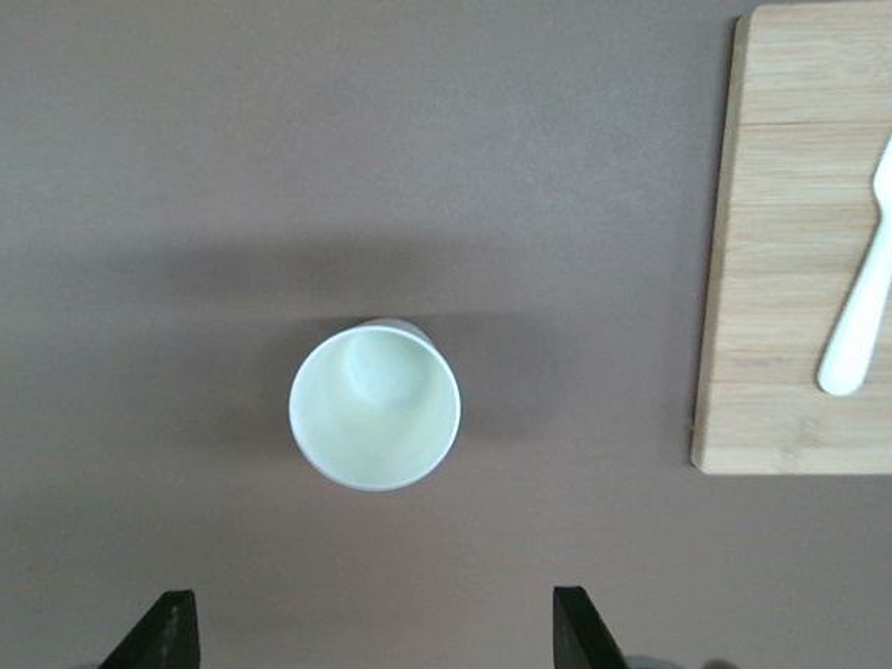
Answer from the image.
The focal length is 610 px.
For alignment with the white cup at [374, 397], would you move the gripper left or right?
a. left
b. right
a.
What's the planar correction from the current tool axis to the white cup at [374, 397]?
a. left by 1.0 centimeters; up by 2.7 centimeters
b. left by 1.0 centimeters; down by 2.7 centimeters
a.
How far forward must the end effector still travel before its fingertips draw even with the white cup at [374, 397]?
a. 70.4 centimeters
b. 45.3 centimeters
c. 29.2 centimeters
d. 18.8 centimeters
d.
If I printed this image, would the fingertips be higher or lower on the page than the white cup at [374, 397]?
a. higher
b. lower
b.
